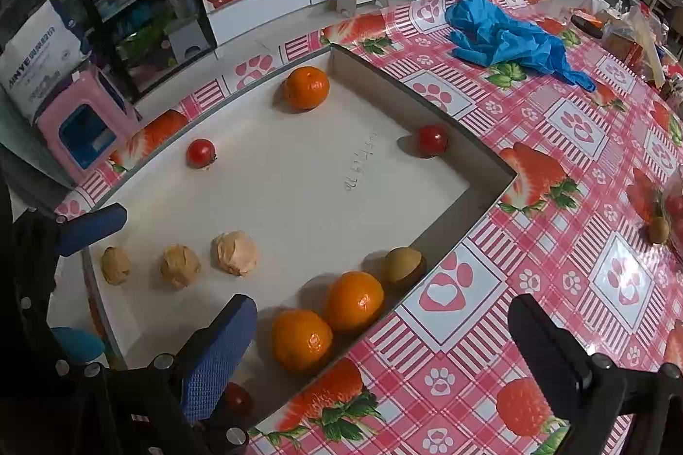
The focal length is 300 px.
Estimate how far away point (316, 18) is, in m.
1.32
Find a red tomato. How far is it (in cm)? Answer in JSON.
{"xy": [238, 398], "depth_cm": 13.2}
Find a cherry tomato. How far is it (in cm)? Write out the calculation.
Pixel: (433, 138)
Edge pixels: (432, 125), (432, 156)
Apparent size = 156 - 125 = 31 px
Actual size ~ 2.4 cm
Distance from the camera = focal length * actual size / apparent size = 300 * 2.4 / 31 = 23.2 cm
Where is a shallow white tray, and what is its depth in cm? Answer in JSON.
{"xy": [328, 188], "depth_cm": 21.4}
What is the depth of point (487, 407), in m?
0.15
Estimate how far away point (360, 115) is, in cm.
24.9
